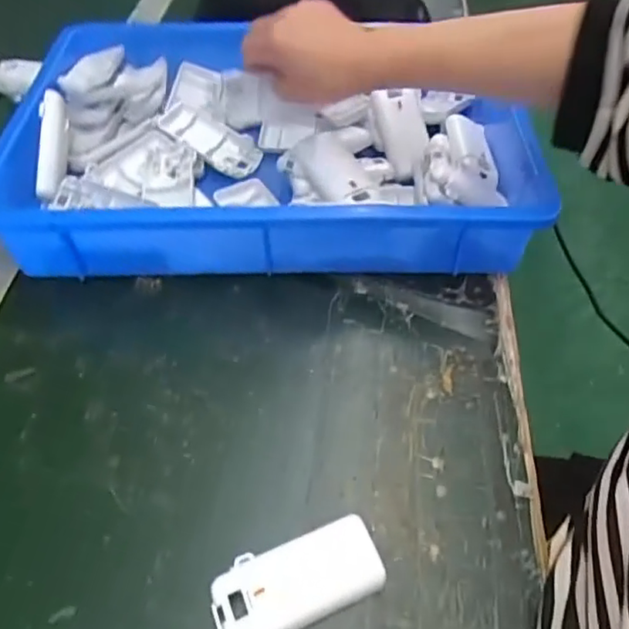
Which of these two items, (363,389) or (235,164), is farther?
(235,164)

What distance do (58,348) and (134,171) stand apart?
17.3 centimetres

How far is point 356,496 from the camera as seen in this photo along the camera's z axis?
37.6 cm

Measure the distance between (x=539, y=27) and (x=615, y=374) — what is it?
1081 millimetres

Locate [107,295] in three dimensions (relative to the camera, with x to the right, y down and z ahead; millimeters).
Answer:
(-165, -16, 489)

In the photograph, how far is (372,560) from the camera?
1.124ft

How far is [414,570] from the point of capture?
348 millimetres

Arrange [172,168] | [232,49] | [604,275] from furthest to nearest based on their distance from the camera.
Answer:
[604,275] → [232,49] → [172,168]

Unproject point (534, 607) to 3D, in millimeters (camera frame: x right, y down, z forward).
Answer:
(122, 162, 332)

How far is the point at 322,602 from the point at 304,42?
360 mm

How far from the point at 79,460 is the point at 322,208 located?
235mm

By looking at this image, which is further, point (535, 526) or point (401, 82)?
point (401, 82)

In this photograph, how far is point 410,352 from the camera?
0.440 metres

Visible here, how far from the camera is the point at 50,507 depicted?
1.259 ft

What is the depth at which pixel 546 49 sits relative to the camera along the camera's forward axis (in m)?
0.396

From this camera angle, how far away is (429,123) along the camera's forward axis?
582 mm

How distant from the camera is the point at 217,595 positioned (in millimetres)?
336

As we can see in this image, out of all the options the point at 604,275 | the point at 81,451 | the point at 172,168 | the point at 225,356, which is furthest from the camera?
the point at 604,275

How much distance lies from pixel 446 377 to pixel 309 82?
253 millimetres

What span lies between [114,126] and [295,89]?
19.0 centimetres

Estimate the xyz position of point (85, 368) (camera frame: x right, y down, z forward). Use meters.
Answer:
(-0.165, 0.039, 0.444)

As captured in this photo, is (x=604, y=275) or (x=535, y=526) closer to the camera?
(x=535, y=526)

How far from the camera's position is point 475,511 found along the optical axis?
14.49 inches
